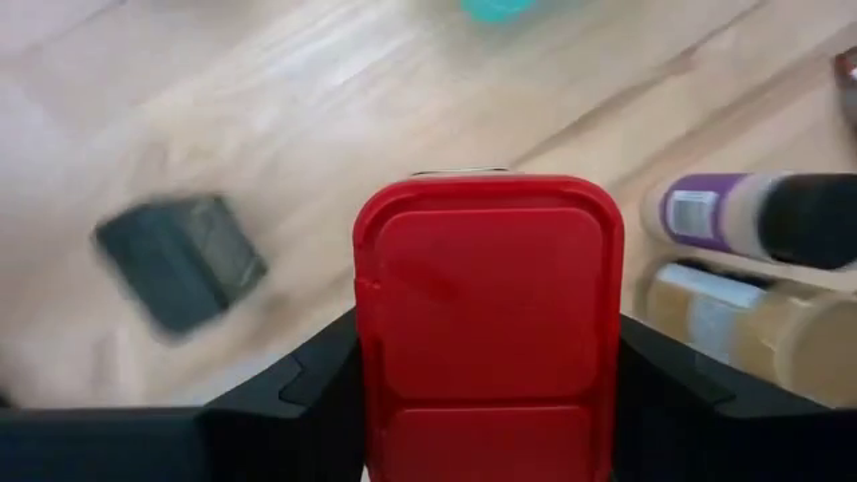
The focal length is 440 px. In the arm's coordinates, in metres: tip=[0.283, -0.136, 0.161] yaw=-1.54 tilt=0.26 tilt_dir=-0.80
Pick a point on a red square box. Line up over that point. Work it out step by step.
Red square box: pixel (489, 334)
Going straight down, the gripper lands at: (472, 320)
Error right in the image ≈ -0.006 m, ignoring height (the point only appears right of the landing spot because of the viewpoint)
Error up in the image ≈ 0.009 m, ignoring height (the point only appears below the landing spot because of the viewpoint)
Image right, in the arm's axes = (cos(yaw), sin(yaw)) = (cos(-1.54), sin(-1.54)) = (0.031, -1.000)
Image up, in the arm's axes = (-sin(yaw), cos(yaw)) = (1.000, 0.031)
Move = error right × image right + error up × image up = -0.006 × (0.031, -1.000) + 0.009 × (1.000, 0.031) = (0.009, 0.006) m
Target = tip + move = (0.283, -0.136) + (0.009, 0.006) = (0.292, -0.130) m
Distance to move = √(0.009² + 0.006²) = 0.011 m
Lined up before moving (within 0.02 m)? 0.011 < 0.02, so yes
